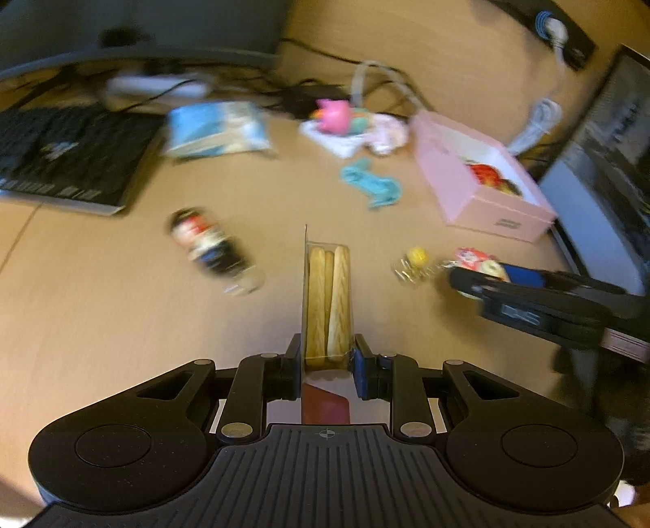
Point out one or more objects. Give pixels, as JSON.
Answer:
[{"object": "toy", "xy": [473, 258]}]

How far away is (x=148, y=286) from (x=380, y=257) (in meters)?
0.20

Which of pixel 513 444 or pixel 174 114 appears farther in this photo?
pixel 174 114

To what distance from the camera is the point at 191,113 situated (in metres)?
0.27

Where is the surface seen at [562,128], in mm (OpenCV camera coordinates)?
(501, -301, 447)

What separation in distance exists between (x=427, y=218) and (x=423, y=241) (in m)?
0.05

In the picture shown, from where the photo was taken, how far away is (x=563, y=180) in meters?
0.43

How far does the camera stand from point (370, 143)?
39.0cm

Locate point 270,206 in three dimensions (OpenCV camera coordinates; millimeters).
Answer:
(-52, -61, 282)

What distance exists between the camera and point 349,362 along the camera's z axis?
13.1 centimetres

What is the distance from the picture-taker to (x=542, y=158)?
0.51 meters

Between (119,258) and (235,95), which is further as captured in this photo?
(235,95)

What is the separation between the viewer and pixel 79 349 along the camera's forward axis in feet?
0.50

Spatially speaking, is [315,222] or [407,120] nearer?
[315,222]

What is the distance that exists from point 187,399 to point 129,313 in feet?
0.50

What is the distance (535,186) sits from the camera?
1.326ft

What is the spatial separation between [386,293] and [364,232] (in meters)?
0.07

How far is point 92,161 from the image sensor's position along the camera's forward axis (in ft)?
0.67
